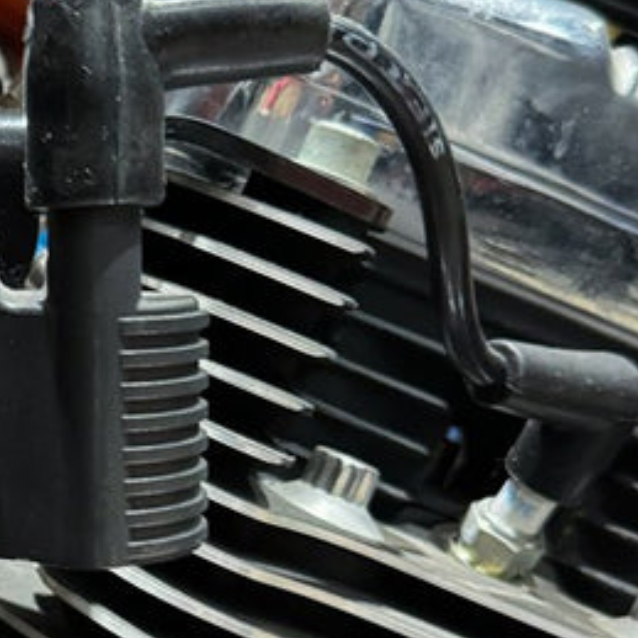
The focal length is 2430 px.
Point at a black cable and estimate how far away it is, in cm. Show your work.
Location: (454, 286)
Edges: (336, 16), (592, 469)
Span in the image = sqrt((592 - 336)^2 + (469 - 16)^2) = 520 px
Physical span ≈ 11.0 cm
Distance from the camera = focal length * physical span / span in the image = 2430 * 11.0 / 520 = 51.4 cm
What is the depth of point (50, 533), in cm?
46.6
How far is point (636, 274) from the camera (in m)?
0.545
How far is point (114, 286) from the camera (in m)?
0.461
